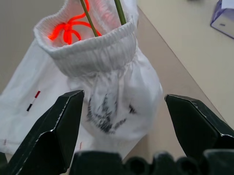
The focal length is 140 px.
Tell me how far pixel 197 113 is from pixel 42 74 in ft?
0.886

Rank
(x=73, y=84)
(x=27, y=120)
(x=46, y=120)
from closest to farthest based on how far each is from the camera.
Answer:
(x=46, y=120)
(x=73, y=84)
(x=27, y=120)

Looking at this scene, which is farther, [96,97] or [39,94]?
[39,94]

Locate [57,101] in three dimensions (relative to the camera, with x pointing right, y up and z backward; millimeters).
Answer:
(-30, -8, -75)

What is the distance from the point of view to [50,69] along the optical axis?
27.9 cm

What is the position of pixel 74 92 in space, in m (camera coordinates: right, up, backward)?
(-0.028, -0.003, -0.097)

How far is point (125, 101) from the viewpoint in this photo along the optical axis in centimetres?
11.5

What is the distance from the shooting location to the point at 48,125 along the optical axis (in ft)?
0.197

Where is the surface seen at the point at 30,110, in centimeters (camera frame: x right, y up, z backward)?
(-14.8, -4.0, -24.8)

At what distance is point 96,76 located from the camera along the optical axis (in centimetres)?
12.1

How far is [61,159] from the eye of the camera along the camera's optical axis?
6.5 centimetres

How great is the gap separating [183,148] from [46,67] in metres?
0.271

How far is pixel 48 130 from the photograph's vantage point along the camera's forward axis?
0.190ft

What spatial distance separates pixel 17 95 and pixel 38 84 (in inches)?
1.52

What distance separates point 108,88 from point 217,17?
18.05 inches

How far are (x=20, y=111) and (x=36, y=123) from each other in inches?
8.86

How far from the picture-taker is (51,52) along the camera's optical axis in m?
0.110

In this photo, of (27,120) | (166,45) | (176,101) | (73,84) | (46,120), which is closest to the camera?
(46,120)

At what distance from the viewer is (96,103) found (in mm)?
117

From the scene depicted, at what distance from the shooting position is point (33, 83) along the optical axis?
25.8 cm

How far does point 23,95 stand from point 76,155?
0.820 ft

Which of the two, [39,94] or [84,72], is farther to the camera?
[39,94]

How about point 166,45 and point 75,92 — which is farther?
point 166,45
